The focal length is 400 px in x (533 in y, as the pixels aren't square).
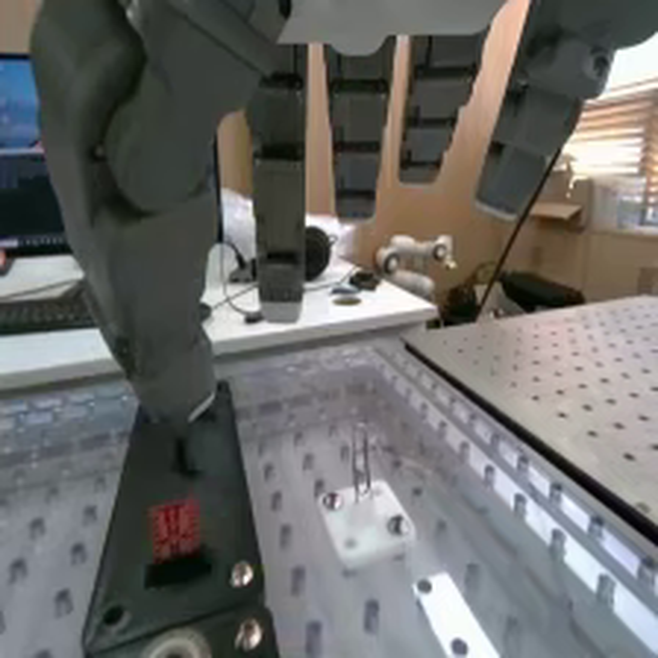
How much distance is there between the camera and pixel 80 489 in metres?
0.238

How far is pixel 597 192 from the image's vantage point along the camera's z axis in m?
2.563

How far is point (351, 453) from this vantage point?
260mm

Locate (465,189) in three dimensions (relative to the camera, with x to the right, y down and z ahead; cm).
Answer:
(104.0, -81.9, 315.7)

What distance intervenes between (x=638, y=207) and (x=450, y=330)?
256.4 cm

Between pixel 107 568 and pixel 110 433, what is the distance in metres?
0.136

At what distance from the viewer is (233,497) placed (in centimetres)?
21.3

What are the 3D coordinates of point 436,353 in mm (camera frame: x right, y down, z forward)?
(103, 20, 404)

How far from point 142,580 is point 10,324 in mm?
751

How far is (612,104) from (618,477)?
2.999 m

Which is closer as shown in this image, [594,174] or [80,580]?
[80,580]

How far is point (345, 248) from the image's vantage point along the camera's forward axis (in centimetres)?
119.4

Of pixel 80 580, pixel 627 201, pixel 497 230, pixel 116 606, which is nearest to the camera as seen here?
pixel 116 606

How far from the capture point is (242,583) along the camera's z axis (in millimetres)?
165

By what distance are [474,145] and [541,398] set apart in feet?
10.377

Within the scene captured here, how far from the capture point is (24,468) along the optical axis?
0.840 ft

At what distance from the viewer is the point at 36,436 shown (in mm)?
289

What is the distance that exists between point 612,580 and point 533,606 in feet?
0.133

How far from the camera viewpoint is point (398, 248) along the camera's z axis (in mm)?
2669

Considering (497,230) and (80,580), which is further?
(497,230)

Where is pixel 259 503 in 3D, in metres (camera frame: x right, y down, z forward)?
(-0.040, 0.073, 0.220)

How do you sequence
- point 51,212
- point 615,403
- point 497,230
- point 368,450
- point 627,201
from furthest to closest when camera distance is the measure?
point 497,230 > point 627,201 > point 51,212 > point 615,403 > point 368,450

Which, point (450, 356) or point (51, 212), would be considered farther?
point (51, 212)
